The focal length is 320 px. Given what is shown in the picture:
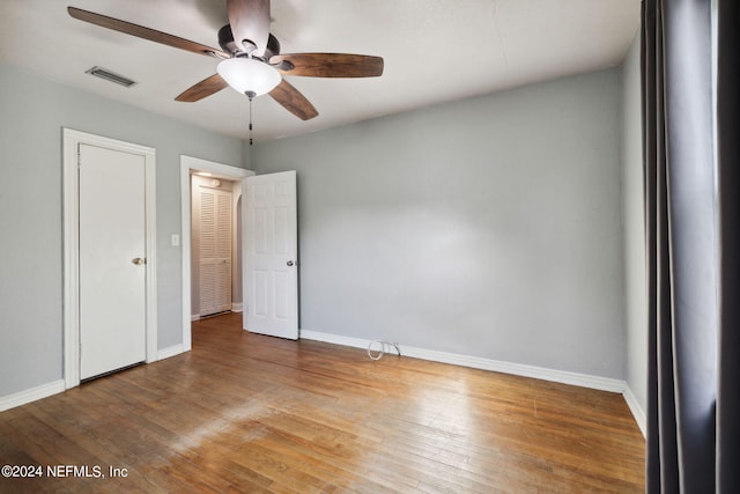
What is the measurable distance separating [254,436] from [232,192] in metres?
4.75

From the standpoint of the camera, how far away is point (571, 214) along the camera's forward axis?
266cm

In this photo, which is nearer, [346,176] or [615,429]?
[615,429]

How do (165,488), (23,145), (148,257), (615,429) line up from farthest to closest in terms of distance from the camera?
(148,257)
(23,145)
(615,429)
(165,488)

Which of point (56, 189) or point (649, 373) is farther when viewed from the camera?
point (56, 189)

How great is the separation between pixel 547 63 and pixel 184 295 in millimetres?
4112

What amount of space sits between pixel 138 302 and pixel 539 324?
3.79 meters

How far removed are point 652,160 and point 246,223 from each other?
4.20 m

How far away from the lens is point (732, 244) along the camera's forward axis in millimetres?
806

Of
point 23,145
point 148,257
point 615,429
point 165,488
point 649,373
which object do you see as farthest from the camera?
point 148,257

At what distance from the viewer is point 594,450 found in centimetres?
186

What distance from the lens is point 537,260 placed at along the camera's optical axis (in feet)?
9.15

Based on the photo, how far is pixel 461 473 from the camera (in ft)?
5.58

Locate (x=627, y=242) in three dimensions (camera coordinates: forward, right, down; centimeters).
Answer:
(238, 189, -3)

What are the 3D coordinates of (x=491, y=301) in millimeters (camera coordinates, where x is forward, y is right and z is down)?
(2977, 1120, 499)

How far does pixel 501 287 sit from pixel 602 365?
3.11 ft

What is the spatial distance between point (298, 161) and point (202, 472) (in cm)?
332

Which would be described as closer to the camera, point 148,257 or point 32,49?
point 32,49

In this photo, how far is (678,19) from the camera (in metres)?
1.05

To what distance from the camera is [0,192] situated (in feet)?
7.80

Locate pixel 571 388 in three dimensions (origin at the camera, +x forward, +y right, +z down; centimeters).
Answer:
(262, 163, 114)

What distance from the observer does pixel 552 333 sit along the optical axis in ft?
9.03

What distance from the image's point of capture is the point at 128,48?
2.24 m
